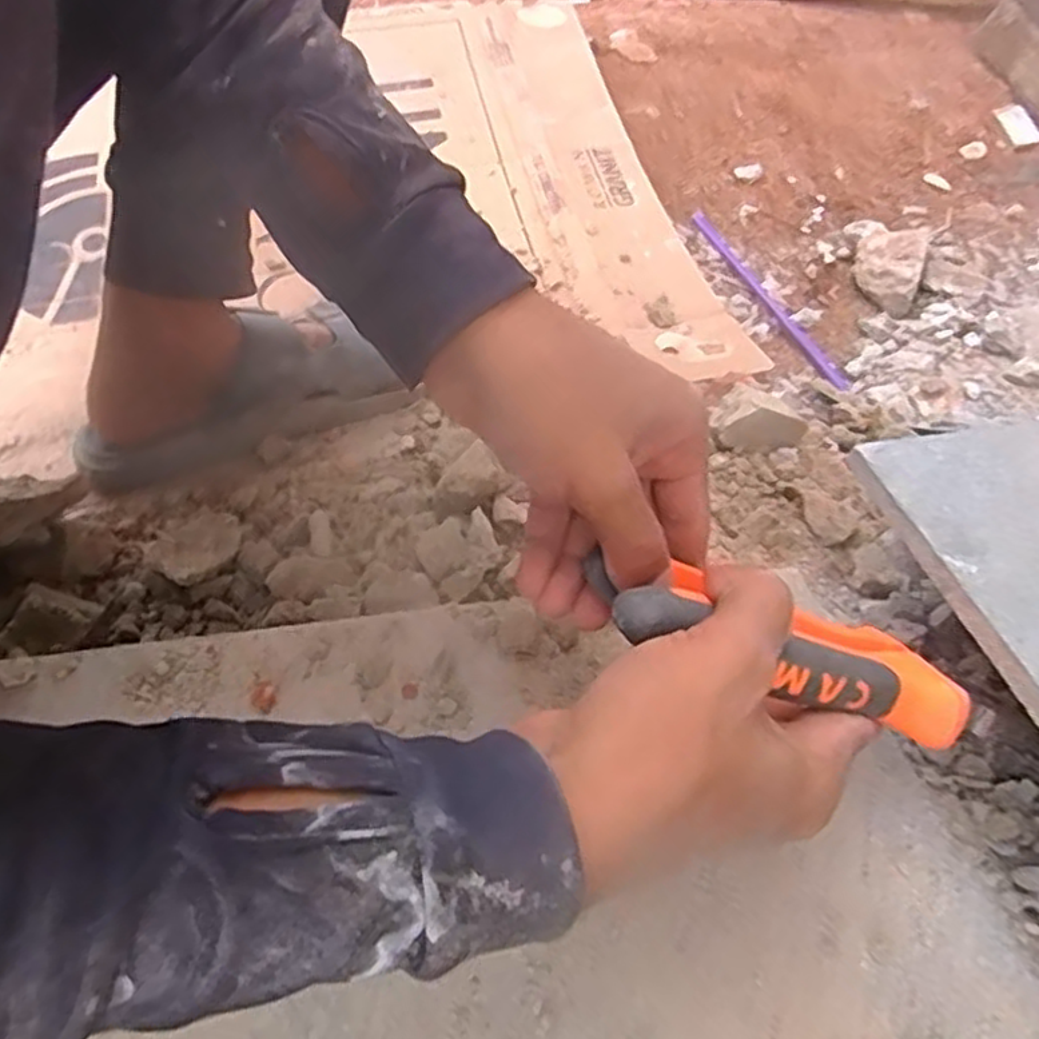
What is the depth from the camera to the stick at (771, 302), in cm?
67.7
